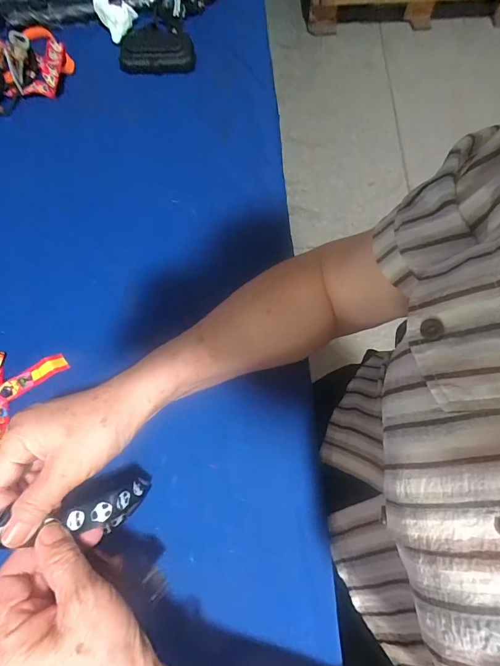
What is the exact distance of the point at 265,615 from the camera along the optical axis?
315 millimetres

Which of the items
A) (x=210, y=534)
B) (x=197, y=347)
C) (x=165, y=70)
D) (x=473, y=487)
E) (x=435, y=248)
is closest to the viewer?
(x=473, y=487)

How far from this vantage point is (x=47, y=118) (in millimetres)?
522

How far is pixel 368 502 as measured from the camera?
328mm

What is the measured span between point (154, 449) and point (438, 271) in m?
0.30

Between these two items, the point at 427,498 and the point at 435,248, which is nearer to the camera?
the point at 427,498

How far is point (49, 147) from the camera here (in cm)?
52.3

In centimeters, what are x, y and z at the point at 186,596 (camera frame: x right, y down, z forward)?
(-5.8, 23.7, 31.8)

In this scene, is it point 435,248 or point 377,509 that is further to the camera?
point 377,509

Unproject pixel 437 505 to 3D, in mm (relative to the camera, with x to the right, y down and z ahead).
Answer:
(102, 94, 192)

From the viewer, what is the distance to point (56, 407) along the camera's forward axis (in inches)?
10.19

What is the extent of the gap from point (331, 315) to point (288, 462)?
155 mm

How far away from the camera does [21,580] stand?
0.772 ft

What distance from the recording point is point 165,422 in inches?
14.36

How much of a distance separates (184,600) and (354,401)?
253 millimetres

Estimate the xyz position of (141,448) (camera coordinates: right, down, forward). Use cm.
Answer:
(-11.0, 11.7, 35.8)

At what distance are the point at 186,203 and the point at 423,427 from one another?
38.7cm

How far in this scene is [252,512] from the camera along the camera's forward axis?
34.4 cm

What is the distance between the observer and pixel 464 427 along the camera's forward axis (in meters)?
0.19

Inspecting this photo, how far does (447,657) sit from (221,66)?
2.210ft

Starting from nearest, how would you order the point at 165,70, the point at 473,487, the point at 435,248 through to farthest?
the point at 473,487 → the point at 435,248 → the point at 165,70

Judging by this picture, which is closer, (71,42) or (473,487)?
(473,487)

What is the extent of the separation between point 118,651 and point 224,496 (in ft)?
0.49
